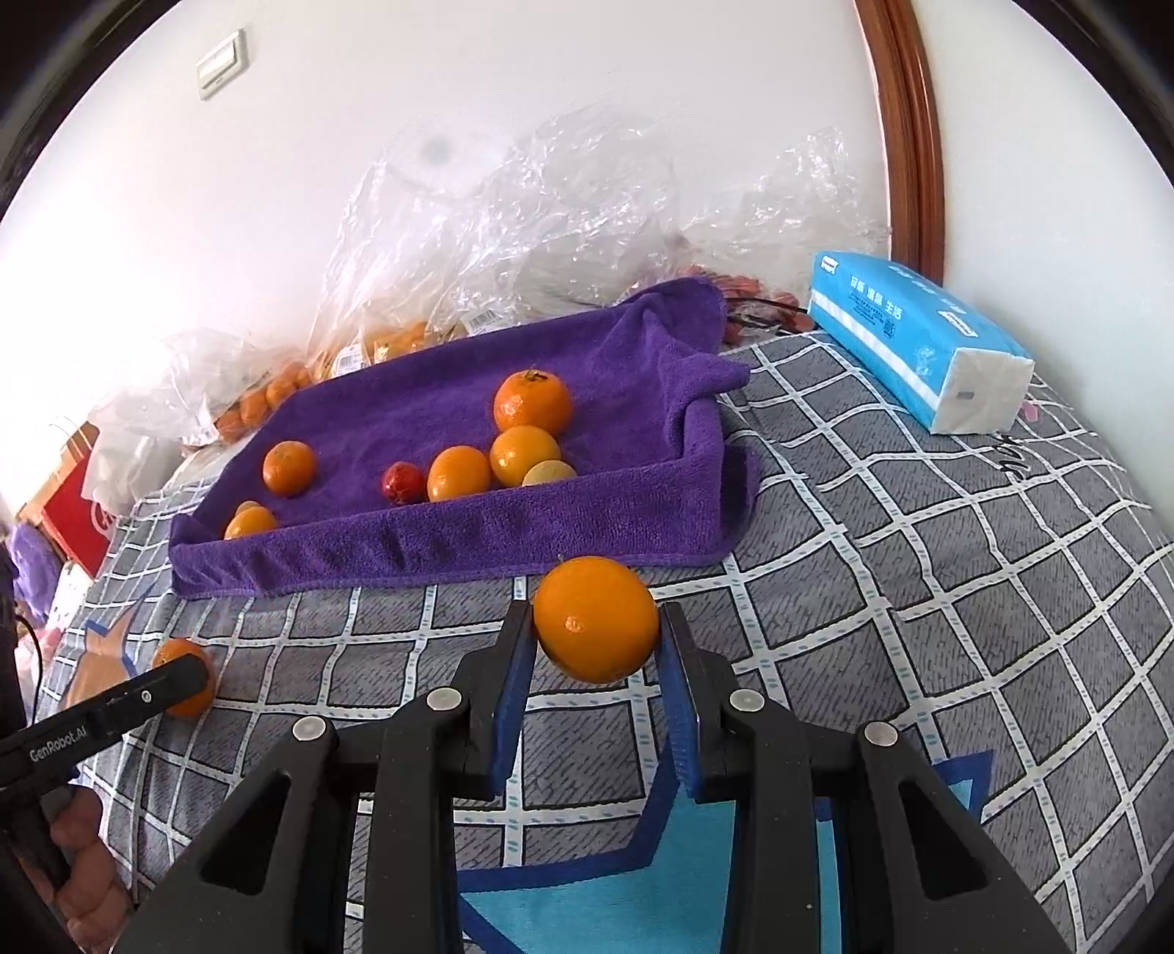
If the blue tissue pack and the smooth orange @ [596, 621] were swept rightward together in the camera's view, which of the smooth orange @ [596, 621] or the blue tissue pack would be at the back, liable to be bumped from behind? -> the smooth orange
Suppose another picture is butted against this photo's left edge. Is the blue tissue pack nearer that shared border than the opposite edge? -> no
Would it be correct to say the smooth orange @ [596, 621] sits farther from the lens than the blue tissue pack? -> no
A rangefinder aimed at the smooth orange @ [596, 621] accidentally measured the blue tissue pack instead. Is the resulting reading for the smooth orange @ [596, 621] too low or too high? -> too high
